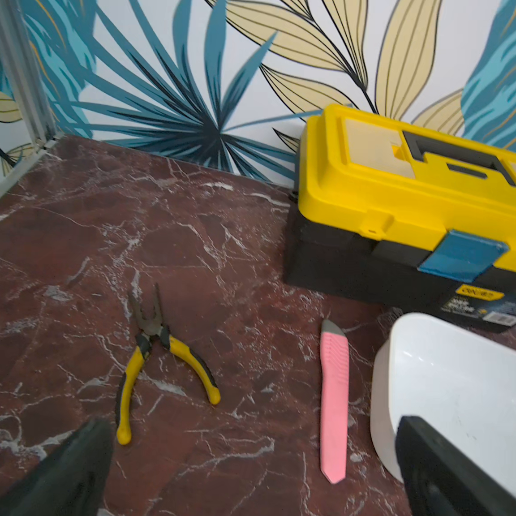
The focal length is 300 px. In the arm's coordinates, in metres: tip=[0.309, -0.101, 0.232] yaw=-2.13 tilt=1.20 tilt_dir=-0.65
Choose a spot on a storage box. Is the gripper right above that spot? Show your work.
Storage box: at (498, 400)
Going straight down, the gripper lands at: (191, 501)
Gap right in the image ≈ 0.355 m
Gap up in the image ≈ 0.097 m
Image right, in the arm's axes = (cos(yaw), sin(yaw)) = (cos(-2.13), sin(-2.13)) = (-0.531, -0.848)
Image up, in the arm's axes = (-sin(yaw), cos(yaw)) = (0.848, -0.531)
Move = gap right × image right + gap up × image up = 0.355 × (-0.531, -0.848) + 0.097 × (0.848, -0.531) = (-0.106, -0.353) m
Goal = tip + move = (0.309, -0.101) + (-0.106, -0.353) = (0.203, -0.454) m
Distance to move = √((-0.106)² + (-0.353)²) = 0.369 m
Lined up (within 0.02 m)? 0.369 ≥ 0.02, so no
